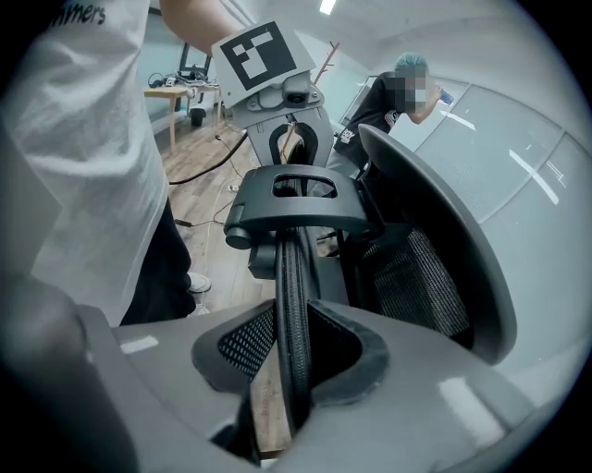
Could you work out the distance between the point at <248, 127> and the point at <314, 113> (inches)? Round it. 3 in
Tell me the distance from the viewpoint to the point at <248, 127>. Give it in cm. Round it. 14 cm
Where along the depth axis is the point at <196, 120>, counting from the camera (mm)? 1615 mm
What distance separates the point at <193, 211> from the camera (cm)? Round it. 101 cm
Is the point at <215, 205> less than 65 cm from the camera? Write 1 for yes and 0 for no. 0
